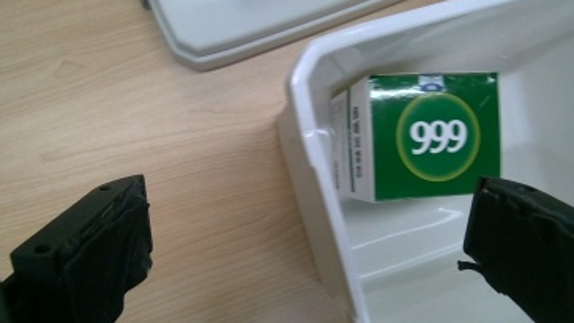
Query: how wide the green box is? [m]
Result: 0.074 meters
Query: How far from the camera would you say the green box is? [m]
Result: 0.208 meters
